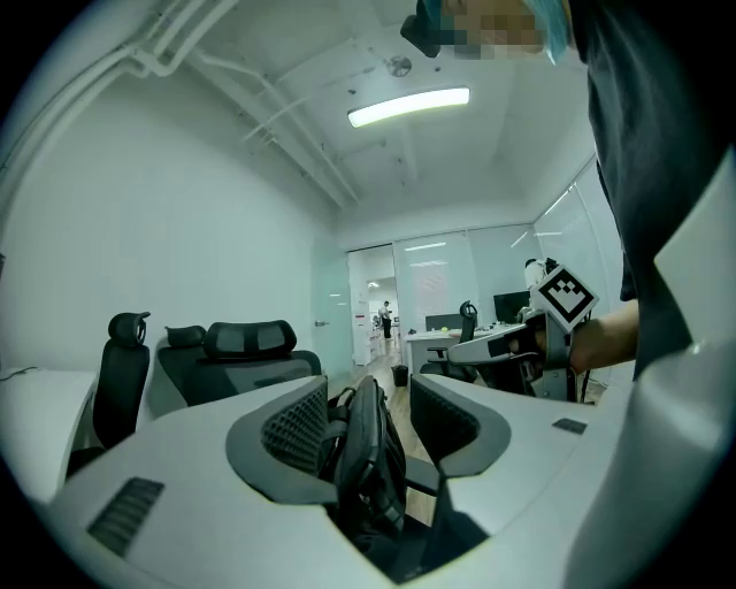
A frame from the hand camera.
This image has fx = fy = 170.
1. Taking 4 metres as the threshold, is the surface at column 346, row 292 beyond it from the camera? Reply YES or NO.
NO
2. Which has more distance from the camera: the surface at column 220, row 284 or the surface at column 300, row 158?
the surface at column 300, row 158
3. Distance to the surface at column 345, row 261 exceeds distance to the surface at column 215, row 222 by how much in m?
about 2.18 metres
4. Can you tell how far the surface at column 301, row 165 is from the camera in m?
about 2.21 metres
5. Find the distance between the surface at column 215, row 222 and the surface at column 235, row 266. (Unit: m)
about 0.47 metres
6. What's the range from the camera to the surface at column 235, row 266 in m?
about 1.49 metres
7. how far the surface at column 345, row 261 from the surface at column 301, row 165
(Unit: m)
about 1.90 metres
